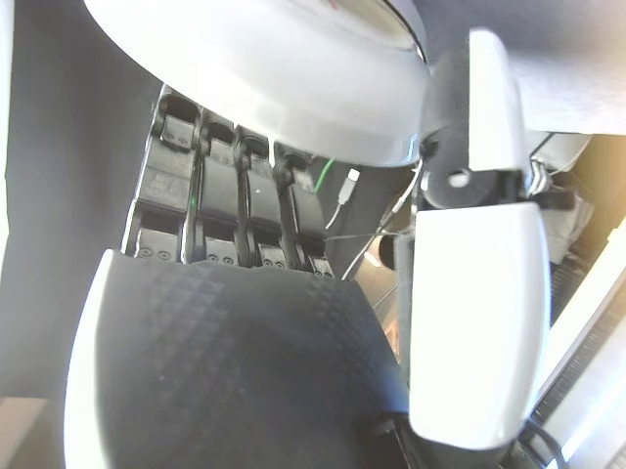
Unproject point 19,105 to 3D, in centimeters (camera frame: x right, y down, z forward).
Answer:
(-50.9, -25.6, 52.1)

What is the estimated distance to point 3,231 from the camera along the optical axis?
532 mm

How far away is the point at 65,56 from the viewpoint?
57.0 centimetres

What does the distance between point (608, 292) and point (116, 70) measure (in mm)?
911

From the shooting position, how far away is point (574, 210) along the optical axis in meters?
1.175

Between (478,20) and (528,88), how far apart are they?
81 mm

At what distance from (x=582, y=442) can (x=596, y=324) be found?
5.58 inches

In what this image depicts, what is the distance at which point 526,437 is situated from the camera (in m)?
0.424

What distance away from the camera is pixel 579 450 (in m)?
0.373

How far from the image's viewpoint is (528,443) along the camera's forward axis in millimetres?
420

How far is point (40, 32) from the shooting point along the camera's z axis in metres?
0.524

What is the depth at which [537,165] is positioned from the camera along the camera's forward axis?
84.5 cm

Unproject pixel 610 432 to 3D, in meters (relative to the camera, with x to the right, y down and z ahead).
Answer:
(0.324, 0.197, 0.352)

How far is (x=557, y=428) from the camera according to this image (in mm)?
401

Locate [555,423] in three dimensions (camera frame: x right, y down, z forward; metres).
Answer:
(0.297, 0.212, 0.405)
